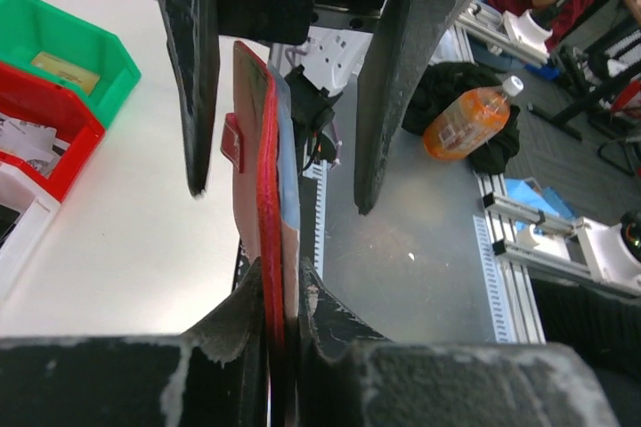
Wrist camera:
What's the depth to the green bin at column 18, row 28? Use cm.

51.0

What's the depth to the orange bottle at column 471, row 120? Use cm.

72.1

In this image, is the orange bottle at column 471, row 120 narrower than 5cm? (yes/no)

No.

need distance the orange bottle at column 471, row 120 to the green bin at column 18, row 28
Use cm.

74.1

